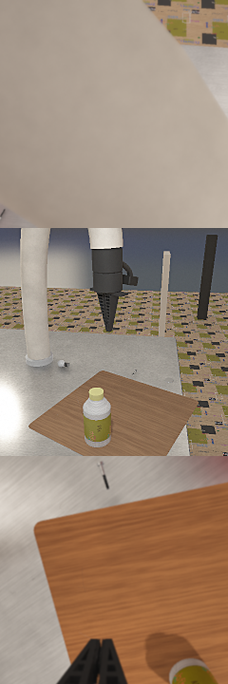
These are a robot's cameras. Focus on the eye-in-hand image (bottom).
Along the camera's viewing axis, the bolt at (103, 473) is 0.259 meters out.
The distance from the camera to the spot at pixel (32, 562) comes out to 0.288 meters.
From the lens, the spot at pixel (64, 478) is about 0.265 meters away.
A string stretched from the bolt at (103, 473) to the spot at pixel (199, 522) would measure 0.128 meters.
